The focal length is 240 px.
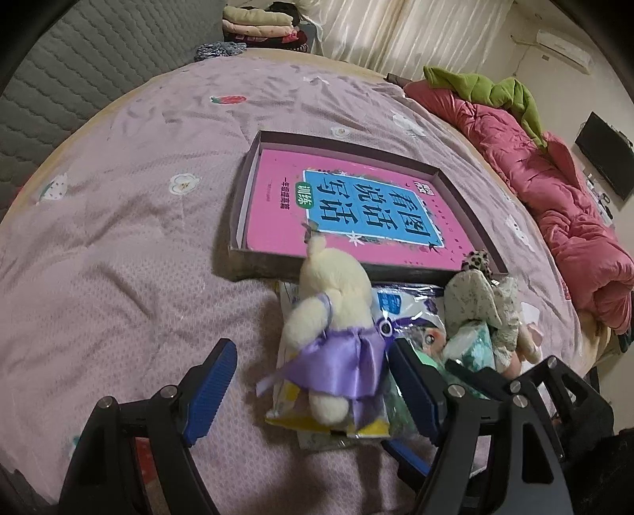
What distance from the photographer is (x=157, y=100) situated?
328 mm

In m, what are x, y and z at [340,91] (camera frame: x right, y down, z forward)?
(0.074, -0.516, 0.530)

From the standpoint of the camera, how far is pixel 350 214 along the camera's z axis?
0.26m

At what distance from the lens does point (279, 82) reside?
468 millimetres

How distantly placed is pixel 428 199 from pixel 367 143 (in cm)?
15.2

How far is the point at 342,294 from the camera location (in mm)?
130

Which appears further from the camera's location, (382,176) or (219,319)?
(382,176)

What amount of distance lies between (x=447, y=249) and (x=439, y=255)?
0.02 meters

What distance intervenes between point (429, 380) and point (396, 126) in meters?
0.58

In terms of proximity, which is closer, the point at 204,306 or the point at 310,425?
the point at 310,425

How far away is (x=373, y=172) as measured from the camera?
33.0 centimetres

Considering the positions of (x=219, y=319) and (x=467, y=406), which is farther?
(x=219, y=319)

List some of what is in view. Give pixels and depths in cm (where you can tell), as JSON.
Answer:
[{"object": "crumpled pink duvet", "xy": [555, 206]}, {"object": "air conditioner", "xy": [562, 47]}, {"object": "grey quilted headboard", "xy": [91, 67]}, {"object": "mauve bedspread", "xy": [131, 237], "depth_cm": 17.9}, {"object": "dark television", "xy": [604, 160]}]

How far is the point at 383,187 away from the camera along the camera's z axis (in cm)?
31.0

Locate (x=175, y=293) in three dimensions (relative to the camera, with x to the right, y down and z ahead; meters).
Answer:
(-0.099, 0.012, 0.153)

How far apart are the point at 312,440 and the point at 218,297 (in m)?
0.11

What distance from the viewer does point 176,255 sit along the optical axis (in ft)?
0.58

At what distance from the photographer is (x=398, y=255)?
0.24 m
